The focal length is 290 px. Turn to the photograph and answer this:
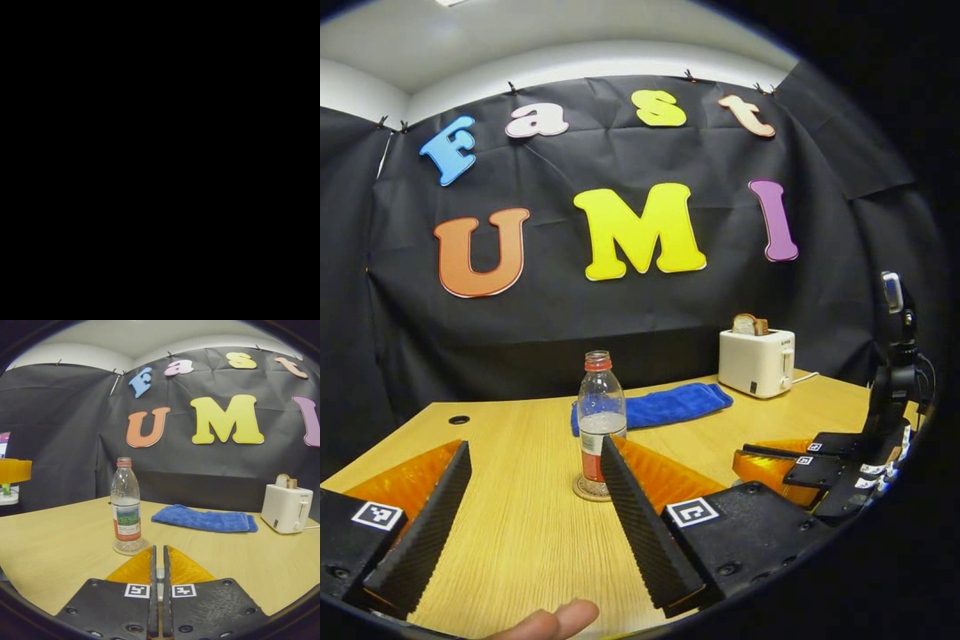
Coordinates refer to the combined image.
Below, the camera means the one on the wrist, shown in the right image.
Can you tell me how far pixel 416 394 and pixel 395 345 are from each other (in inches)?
7.14

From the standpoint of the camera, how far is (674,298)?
28.62 inches

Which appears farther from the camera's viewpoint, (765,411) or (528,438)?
(765,411)

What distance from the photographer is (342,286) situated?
423 mm

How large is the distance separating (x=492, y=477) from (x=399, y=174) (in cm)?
106.7

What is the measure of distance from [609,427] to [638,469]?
16.9cm

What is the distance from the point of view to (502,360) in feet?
2.092

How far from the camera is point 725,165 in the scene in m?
0.765

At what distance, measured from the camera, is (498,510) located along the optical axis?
0.223 m

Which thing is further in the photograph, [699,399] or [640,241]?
[640,241]

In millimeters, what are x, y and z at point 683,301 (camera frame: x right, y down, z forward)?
(115, -55, 731)

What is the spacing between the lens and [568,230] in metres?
0.683

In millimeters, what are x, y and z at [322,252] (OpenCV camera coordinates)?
(-795, -226, 351)

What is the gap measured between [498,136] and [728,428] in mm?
1101

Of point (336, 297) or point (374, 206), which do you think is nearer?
point (336, 297)

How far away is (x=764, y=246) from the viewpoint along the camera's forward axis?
0.773 m

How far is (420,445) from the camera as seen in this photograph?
0.335 meters
